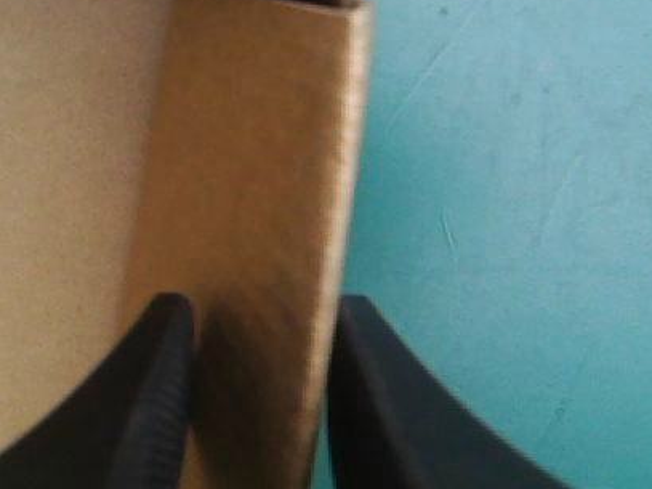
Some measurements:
Is the gripper pointing at the box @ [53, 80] tightly enough, meaning within 0.04 m? Yes or no?
no
Compute the distance along the gripper's forward axis from the finger tips to the box. Reply in plain English.
Along where the gripper points, the separation between its tips and the box is 0.068 m.
